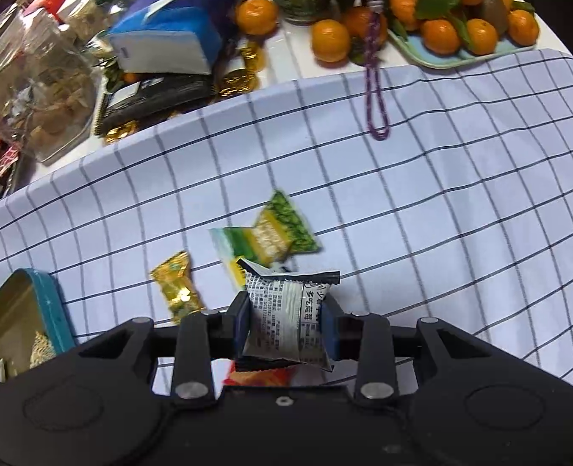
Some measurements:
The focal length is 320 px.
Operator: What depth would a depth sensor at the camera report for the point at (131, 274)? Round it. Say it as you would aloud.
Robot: twenty-five centimetres
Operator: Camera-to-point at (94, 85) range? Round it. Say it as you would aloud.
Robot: thirty-one centimetres
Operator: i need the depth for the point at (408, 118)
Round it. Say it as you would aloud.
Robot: twenty-four centimetres
